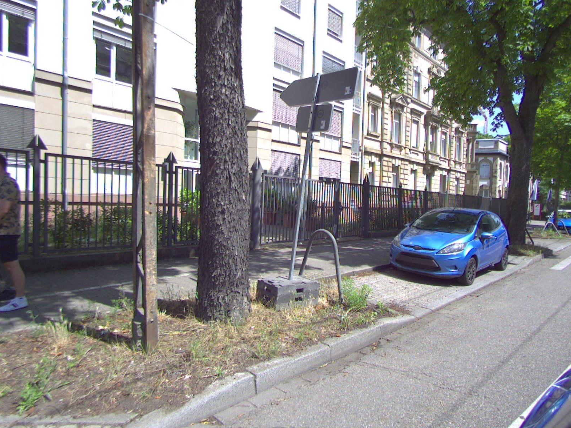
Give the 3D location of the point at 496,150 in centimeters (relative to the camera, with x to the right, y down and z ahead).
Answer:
(2635, -759, 4459)

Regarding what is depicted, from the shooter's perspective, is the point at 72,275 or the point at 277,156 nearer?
the point at 72,275

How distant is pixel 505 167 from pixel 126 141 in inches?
1920

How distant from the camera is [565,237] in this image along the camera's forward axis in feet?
58.0

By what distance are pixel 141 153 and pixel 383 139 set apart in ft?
78.1

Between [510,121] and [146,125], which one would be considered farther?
[510,121]

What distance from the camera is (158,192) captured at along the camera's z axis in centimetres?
302

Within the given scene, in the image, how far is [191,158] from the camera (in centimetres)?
1658

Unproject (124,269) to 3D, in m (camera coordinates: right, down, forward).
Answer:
(-2.97, 0.99, 6.50)

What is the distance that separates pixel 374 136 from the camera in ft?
79.6

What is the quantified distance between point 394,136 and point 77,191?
21671mm

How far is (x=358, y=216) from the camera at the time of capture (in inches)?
516

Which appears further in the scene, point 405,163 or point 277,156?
point 405,163

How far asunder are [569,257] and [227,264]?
1082 cm

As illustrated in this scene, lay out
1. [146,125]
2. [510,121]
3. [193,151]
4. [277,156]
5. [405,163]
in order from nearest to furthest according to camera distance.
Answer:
[146,125] < [510,121] < [193,151] < [277,156] < [405,163]

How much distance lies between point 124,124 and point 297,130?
10.2 m

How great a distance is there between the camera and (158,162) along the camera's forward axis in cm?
303

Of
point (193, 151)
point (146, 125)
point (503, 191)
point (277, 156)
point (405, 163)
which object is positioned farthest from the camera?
point (503, 191)

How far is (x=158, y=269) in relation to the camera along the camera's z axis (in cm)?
658

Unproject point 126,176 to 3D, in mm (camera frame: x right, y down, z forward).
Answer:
(-5766, -1325, 12698)

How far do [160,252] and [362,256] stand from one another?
674cm

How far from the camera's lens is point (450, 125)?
33.2 m

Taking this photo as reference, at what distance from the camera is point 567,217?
20761 mm
